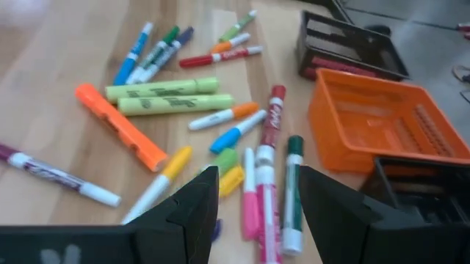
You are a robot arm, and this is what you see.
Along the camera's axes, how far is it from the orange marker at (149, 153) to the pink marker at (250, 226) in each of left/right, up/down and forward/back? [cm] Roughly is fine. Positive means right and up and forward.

(9, -6, -1)

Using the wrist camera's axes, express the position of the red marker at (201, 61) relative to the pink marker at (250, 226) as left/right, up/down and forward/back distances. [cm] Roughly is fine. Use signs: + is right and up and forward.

(-6, 17, 12)

